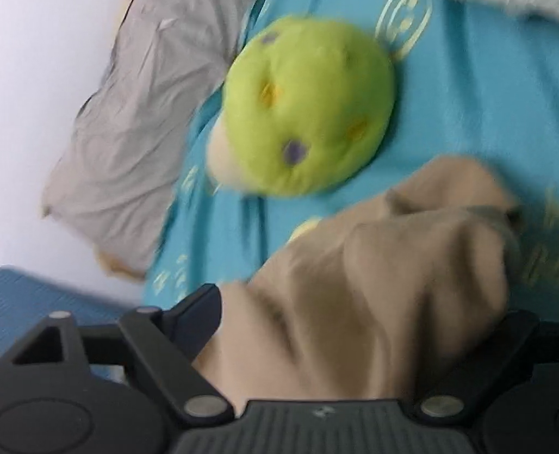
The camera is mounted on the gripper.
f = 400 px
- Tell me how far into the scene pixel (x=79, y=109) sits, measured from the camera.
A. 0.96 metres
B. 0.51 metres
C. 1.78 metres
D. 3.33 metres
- A
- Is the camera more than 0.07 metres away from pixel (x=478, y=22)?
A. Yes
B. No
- A
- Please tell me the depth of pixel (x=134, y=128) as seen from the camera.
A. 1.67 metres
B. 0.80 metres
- B
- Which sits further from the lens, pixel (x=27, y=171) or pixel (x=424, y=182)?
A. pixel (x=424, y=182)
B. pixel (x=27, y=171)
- B
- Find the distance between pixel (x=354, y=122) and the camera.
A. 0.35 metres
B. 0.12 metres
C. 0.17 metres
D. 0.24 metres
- D
